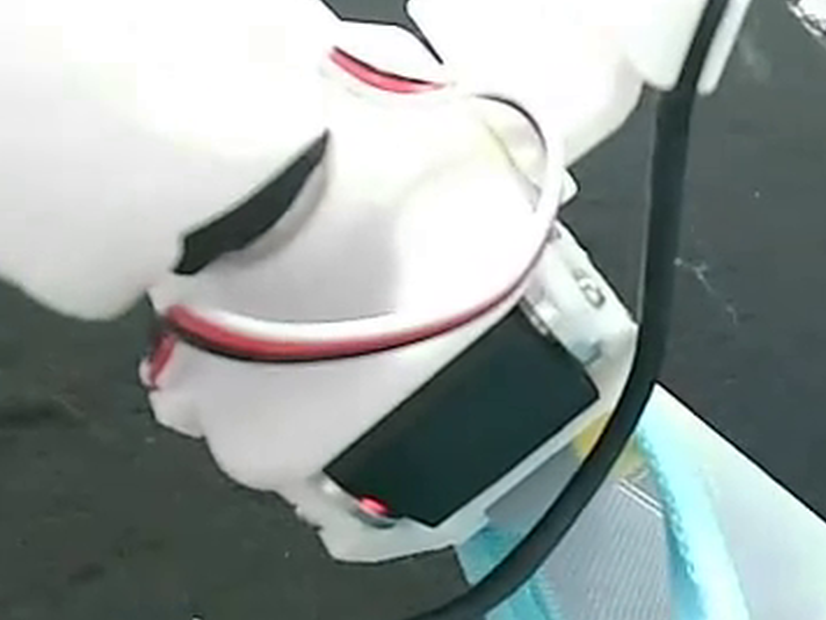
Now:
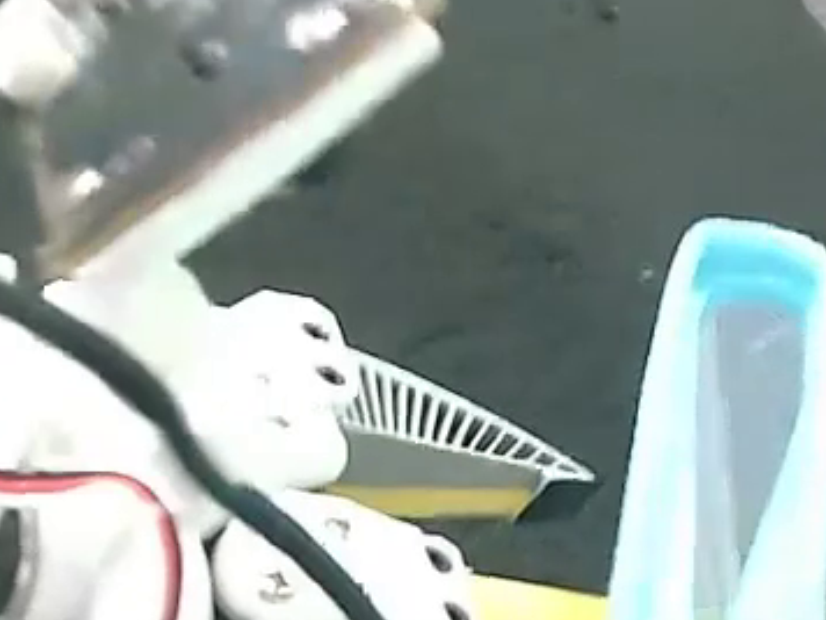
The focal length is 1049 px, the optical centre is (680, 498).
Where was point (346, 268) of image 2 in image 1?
hidden
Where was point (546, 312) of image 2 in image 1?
hidden
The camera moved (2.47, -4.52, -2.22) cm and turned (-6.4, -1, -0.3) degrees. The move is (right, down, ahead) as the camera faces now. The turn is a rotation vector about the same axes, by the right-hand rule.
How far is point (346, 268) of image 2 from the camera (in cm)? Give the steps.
In image 1: hidden, so can't triangulate
Depth ≈ 38.9 cm
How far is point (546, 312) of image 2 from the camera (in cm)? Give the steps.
In image 1: hidden, so can't triangulate
Depth ≈ 40.8 cm
